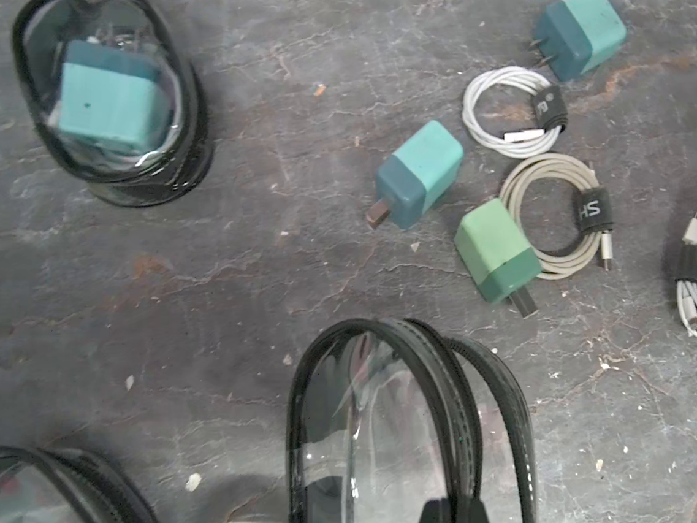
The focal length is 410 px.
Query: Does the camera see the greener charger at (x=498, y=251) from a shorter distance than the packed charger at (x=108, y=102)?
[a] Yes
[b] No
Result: [a]
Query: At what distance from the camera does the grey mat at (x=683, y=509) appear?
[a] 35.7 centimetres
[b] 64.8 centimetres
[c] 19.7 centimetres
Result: [c]
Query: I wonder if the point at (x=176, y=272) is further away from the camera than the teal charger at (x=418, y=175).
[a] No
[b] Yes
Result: [b]
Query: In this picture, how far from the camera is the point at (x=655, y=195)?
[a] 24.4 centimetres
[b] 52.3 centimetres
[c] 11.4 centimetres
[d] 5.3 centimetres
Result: [a]
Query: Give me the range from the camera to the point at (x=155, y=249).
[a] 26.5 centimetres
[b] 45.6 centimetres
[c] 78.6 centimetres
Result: [a]
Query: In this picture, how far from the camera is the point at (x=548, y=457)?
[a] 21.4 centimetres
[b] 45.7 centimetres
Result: [a]
